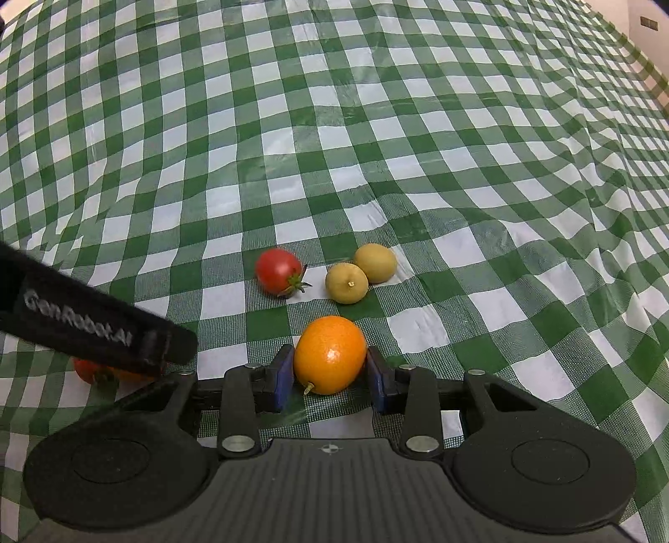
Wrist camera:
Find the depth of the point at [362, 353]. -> Approx. 13.7 cm
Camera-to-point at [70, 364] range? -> Approx. 17.2 cm
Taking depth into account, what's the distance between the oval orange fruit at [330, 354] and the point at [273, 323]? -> Approx. 7.5 cm
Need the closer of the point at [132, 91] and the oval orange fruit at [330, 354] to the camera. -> The oval orange fruit at [330, 354]
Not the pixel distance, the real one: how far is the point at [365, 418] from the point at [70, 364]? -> Approx. 22.1 cm
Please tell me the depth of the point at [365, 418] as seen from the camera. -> Approx. 13.8 cm
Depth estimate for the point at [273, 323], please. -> Approx. 19.6 cm
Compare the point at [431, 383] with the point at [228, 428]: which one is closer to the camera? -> The point at [228, 428]
